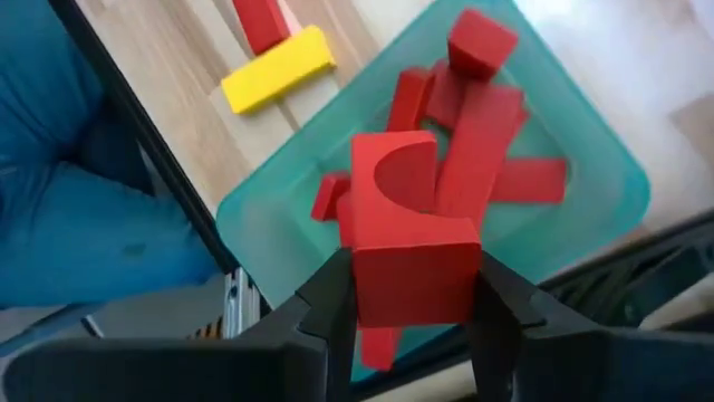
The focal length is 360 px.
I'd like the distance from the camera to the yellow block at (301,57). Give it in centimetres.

22.5

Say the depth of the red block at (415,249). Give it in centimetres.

8.1

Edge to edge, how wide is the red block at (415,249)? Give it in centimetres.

2.8

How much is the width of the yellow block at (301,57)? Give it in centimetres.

2.7

